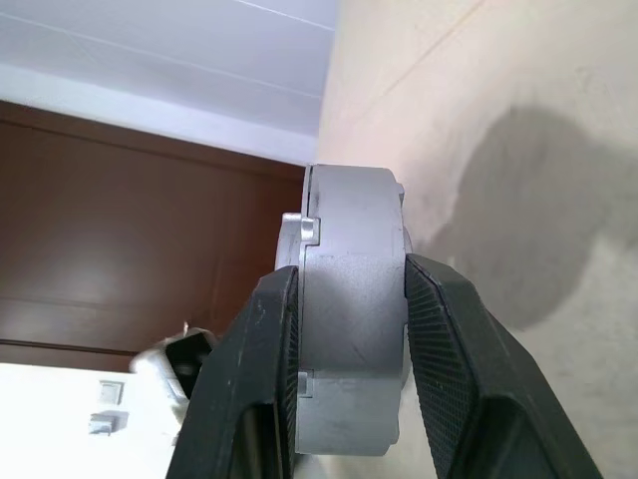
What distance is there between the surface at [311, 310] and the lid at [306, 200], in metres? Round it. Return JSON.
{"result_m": 0.03}

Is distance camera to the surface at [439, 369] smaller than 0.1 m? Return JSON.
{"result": true}

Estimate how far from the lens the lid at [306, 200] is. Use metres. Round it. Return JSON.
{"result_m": 0.11}

